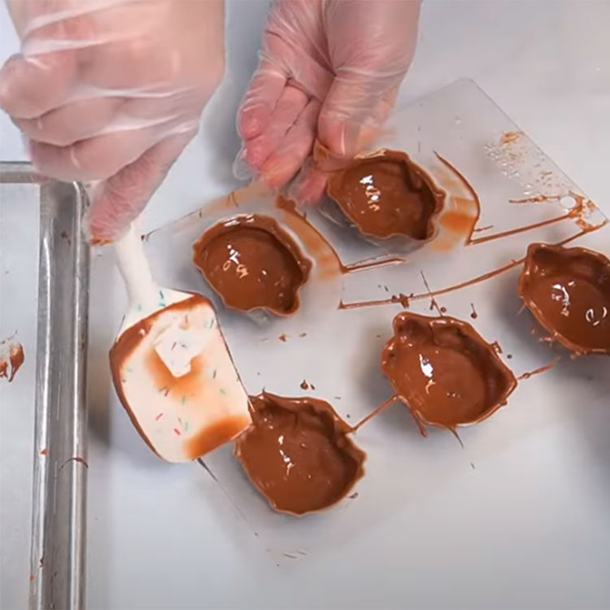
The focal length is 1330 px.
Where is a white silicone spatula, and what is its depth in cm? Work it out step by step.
Pixel: (173, 364)
Edges: (126, 234), (206, 452)
Apparent size = √((206 − 126)² + (452 − 234)²) = 232 px
Physical size ≈ 11.6 cm
Depth = focal length × physical size ÷ apparent size = 1330 × 11.6 ÷ 232 = 66.5 cm
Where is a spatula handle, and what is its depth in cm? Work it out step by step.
Pixel: (136, 270)
Edges: (129, 226), (146, 308)
Apparent size = √((146 − 129)² + (308 − 226)²) = 84 px
Physical size ≈ 4.1 cm
Depth = focal length × physical size ÷ apparent size = 1330 × 4.1 ÷ 84 = 64.9 cm
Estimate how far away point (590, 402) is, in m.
0.708
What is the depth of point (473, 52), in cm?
80.6
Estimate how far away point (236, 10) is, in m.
0.804
